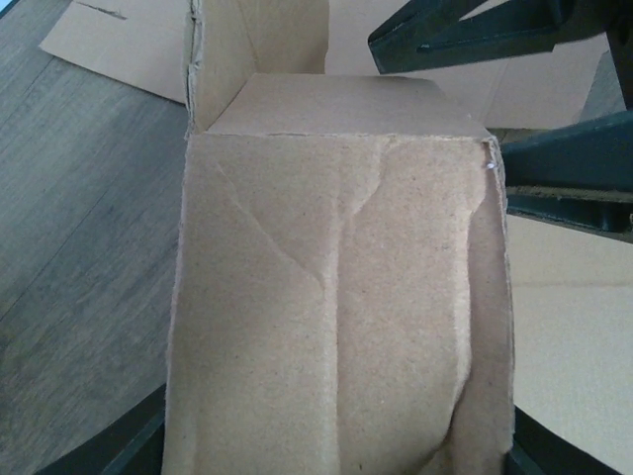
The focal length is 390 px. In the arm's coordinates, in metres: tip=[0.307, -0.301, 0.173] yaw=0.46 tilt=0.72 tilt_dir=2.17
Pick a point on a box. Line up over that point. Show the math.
Box: pixel (341, 333)
Going straight down, the gripper lands at: (323, 382)
Offset right in the picture ≈ 0.008 m
Offset up in the picture ≈ 0.011 m
Picture right, in the arm's axes = (cos(yaw), sin(yaw)) = (cos(0.46), sin(0.46)) = (0.896, 0.444)
Picture up, in the arm's axes = (-sin(yaw), cos(yaw)) = (-0.444, 0.896)
Move = offset right × picture right + offset up × picture up = 0.008 × (0.896, 0.444) + 0.011 × (-0.444, 0.896) = (0.002, 0.013) m
New position = tip + move = (0.307, -0.301) + (0.002, 0.013) = (0.309, -0.288) m
Distance to move = √(0.002² + 0.013²) = 0.013 m
Lined up before moving (within 0.02 m)? 0.013 < 0.02, so yes
